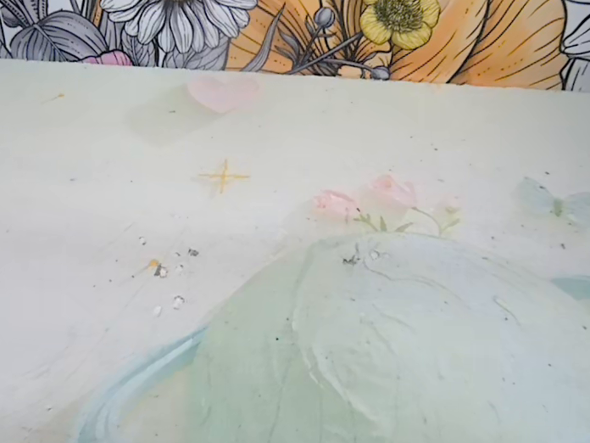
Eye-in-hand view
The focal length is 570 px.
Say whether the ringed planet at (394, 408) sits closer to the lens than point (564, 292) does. yes
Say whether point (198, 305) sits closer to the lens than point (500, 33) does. yes
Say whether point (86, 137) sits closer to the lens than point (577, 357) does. no
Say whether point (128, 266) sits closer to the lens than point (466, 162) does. yes
